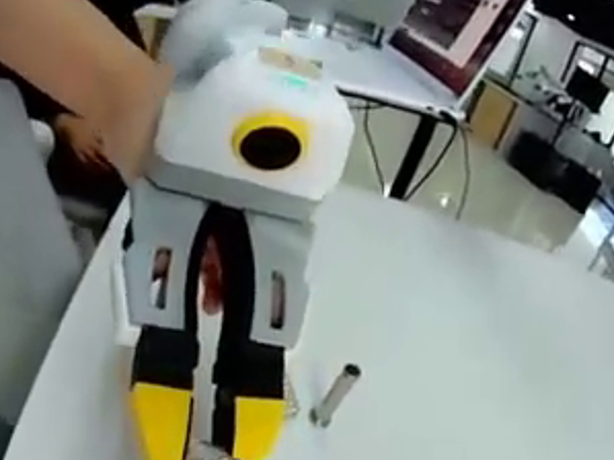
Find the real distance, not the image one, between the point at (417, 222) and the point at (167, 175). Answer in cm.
My estimate is 51 cm.
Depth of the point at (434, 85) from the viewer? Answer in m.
The point at (434, 85) sits about 0.67 m away.
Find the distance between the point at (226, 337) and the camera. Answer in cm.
Estimated at 18 cm.
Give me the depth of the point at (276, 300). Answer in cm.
Roughly 18 cm.
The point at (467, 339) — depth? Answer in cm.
Close to 43 cm.
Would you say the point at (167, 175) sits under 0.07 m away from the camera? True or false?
False.
